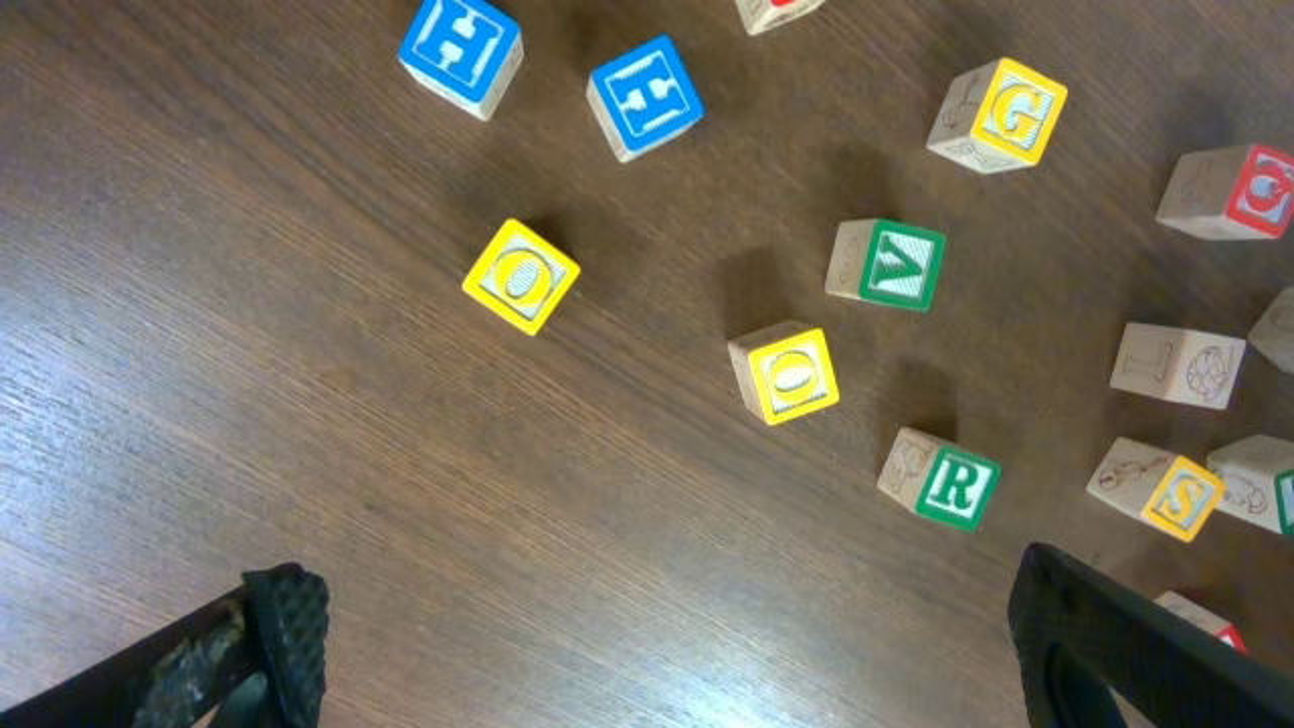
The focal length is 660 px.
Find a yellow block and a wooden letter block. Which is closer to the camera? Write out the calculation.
Yellow block: pixel (522, 274), depth ~ 22.8 cm
Wooden letter block: pixel (1228, 203), depth ~ 26.0 cm
Compare the depths: 22.8 < 26.0
Answer: yellow block
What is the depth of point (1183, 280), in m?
0.30
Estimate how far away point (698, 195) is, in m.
0.26
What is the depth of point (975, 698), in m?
0.32
